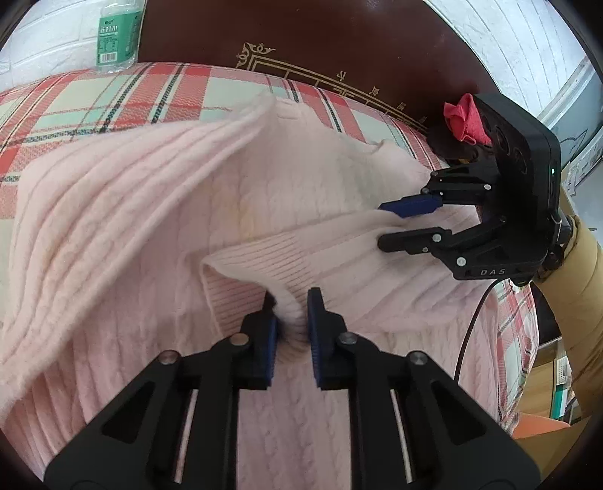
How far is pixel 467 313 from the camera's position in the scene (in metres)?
0.190

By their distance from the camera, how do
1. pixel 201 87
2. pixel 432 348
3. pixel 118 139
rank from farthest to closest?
pixel 201 87 > pixel 432 348 > pixel 118 139

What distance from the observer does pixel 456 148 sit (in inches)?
13.16

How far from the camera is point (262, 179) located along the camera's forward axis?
0.164m

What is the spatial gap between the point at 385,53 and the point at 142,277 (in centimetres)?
42.5

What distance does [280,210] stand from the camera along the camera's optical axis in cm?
15.8

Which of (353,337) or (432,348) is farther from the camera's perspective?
(432,348)

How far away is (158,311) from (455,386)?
0.129 m

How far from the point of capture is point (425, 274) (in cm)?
17.5

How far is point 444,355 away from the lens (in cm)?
16.3

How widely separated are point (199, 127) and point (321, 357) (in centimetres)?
11.1

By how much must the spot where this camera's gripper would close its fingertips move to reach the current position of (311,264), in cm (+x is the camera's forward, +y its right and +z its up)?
(1.3, 1.2, 1.9)

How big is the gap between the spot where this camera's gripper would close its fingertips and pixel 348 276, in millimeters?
43

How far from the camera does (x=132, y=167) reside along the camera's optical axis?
0.076 meters

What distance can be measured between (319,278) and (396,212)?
0.102 m

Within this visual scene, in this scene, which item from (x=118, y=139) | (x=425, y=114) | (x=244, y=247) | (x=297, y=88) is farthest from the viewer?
(x=425, y=114)

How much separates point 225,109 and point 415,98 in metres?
0.373

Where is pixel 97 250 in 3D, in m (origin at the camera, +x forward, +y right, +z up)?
(0.064, -0.073, -0.004)

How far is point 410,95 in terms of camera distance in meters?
0.340

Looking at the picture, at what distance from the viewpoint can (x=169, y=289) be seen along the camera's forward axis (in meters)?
0.107

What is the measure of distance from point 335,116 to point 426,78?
0.790ft

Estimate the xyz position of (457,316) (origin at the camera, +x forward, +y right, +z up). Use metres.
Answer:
(0.182, 0.167, -0.079)

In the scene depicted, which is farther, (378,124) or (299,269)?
(378,124)

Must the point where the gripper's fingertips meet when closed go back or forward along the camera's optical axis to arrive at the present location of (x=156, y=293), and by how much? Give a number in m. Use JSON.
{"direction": "back", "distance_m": 0.028}

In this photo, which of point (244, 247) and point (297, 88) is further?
point (297, 88)

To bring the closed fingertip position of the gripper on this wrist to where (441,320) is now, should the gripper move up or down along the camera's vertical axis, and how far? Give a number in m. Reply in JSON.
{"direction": "down", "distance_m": 0.038}

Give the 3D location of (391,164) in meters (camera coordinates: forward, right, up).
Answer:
(0.246, 0.115, 0.087)
